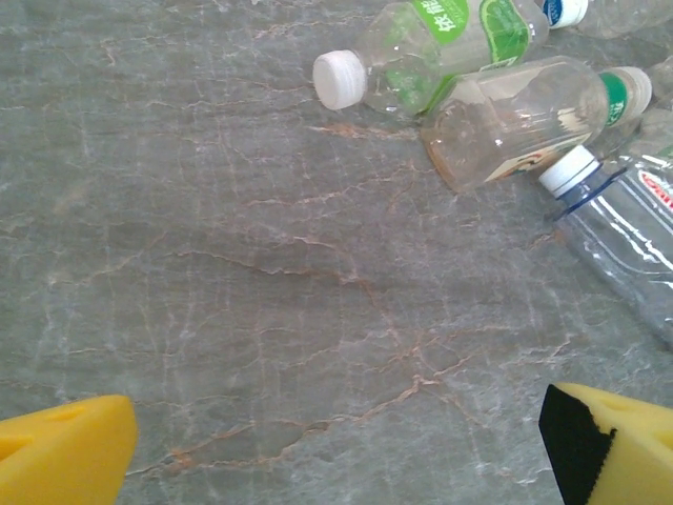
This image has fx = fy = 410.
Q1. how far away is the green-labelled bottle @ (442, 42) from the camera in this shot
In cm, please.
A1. 24.2 cm.

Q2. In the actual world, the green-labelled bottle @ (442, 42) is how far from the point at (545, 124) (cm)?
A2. 7.7 cm.

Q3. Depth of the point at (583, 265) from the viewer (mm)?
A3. 275 mm.

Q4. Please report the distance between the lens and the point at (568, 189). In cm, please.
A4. 25.7 cm.

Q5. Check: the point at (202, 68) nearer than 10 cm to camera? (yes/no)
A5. No.

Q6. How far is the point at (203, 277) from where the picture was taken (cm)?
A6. 21.8 cm.

